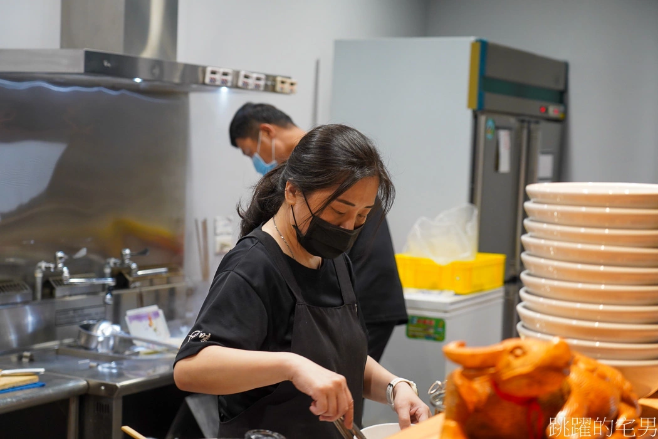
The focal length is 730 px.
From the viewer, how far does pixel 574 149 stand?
518cm

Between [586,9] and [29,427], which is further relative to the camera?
[586,9]

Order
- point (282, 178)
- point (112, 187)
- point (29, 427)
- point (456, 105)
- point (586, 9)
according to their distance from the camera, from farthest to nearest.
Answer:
point (586, 9) > point (456, 105) > point (112, 187) > point (29, 427) > point (282, 178)

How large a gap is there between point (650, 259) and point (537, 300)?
169 millimetres

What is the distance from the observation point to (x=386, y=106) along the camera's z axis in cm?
416

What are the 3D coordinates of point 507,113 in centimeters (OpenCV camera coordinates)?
(106, -63, 432)

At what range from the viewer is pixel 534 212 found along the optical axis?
1.13 metres

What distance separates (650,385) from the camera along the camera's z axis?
1062mm

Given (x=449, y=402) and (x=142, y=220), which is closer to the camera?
(x=449, y=402)

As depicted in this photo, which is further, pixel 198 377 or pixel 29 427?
pixel 29 427

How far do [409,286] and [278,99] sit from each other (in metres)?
1.26

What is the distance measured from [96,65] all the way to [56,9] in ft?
2.60

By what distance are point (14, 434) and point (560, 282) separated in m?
2.10

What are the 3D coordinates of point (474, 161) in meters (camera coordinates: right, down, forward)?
(0.80, -0.32, 4.00)

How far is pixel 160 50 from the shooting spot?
2.98 m

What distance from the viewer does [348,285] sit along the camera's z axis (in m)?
1.64

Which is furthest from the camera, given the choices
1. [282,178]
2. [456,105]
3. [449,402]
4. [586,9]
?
[586,9]

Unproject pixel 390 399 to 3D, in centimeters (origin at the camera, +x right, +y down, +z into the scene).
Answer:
(14, 39, 159)

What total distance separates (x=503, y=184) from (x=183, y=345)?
3.31 metres

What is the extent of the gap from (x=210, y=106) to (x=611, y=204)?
285 centimetres

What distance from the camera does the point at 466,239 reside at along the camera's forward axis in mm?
3711

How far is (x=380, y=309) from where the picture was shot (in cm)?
262

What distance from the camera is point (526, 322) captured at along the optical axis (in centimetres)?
111
